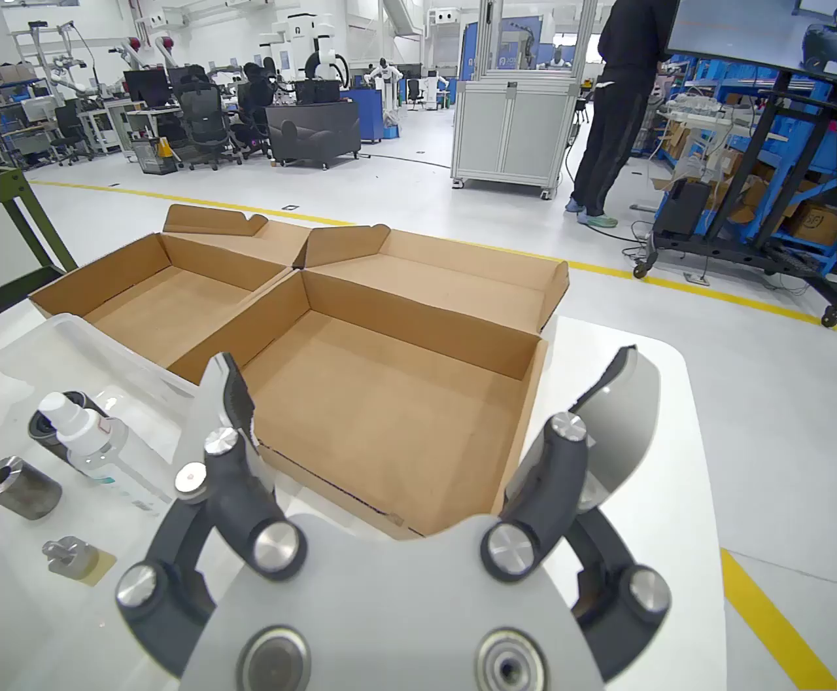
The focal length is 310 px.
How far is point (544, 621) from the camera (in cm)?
4.8
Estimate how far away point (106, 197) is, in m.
2.917
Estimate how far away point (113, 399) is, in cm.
35.7
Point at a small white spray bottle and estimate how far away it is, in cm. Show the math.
Position in the image: (102, 447)
Endpoints: (90, 477), (124, 423)
Size in the image = √((124 − 90)² + (477 − 423)²) = 64 px
Actual size ≈ 4.2 cm
Distance = focal length × actual size ÷ size in the image = 310 × 4.2 ÷ 64 = 20.3 cm
